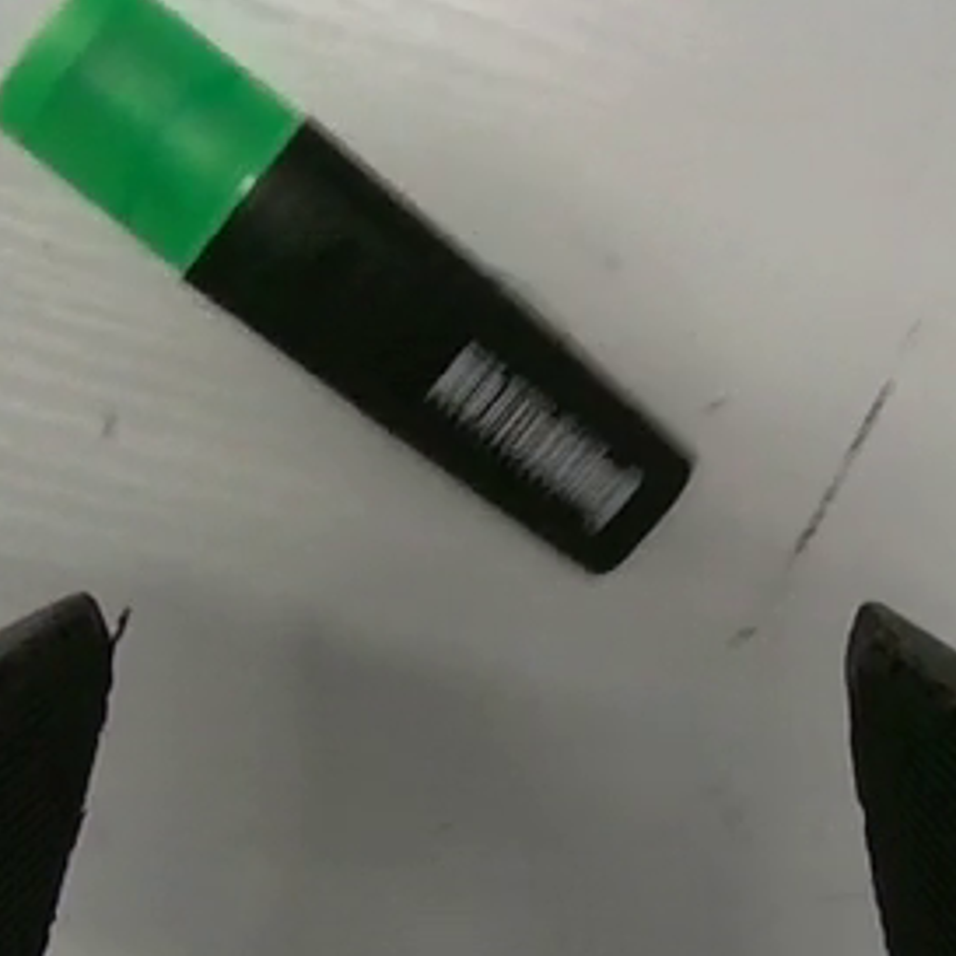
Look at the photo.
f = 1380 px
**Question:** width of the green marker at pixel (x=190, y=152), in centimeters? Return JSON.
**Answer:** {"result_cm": 2.6}

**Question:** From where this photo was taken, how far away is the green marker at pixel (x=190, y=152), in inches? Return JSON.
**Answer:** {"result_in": 6.8}

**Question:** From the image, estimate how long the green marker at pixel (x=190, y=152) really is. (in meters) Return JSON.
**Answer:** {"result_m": 0.103}

